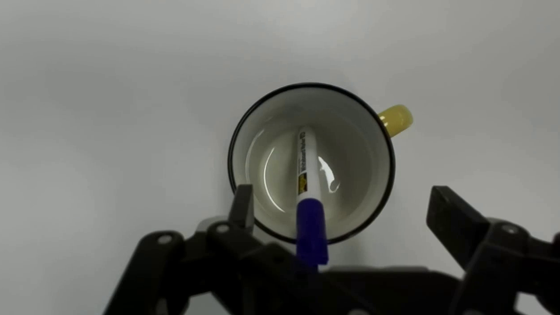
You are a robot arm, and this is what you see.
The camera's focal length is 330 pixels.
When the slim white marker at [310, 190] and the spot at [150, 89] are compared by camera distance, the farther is the spot at [150, 89].
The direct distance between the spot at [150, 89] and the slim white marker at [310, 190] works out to 18.7 cm.
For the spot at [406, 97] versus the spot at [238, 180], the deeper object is the spot at [406, 97].
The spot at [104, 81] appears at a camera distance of 29.5 cm.
